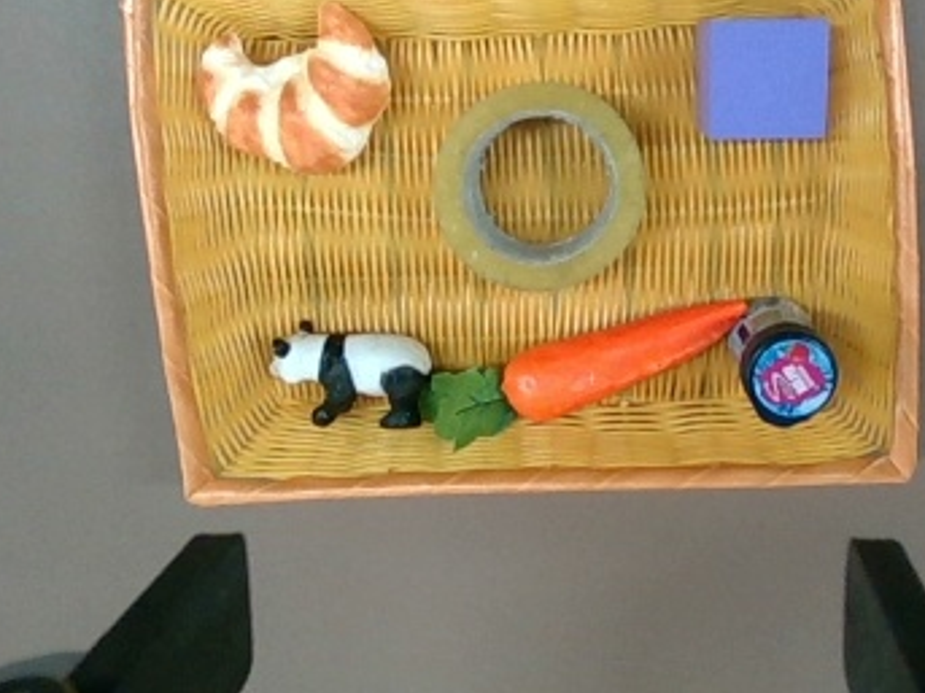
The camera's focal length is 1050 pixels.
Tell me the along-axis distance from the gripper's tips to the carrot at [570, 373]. 41.2 cm forward.
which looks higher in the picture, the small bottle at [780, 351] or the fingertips The small bottle at [780, 351] is higher in the picture.
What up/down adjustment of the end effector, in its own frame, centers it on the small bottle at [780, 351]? It's 4.1 cm down in the gripper's frame.
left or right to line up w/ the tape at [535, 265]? For the tape at [535, 265], it's left.
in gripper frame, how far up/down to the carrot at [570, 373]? It's 6.6 cm down in the gripper's frame.
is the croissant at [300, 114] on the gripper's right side No.
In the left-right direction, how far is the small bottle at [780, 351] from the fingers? 9.4 cm to the right, more or less.
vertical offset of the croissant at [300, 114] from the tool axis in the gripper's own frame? Move 7.7 cm up.
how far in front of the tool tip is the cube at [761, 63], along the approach 37.6 cm or so.
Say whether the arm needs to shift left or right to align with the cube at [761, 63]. The cube at [761, 63]? right.
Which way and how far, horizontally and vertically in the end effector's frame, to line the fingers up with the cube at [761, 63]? It's 8.5 cm to the right and 10.3 cm up.
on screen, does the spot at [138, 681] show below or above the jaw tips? The spot at [138, 681] appears below the jaw tips in the shot.
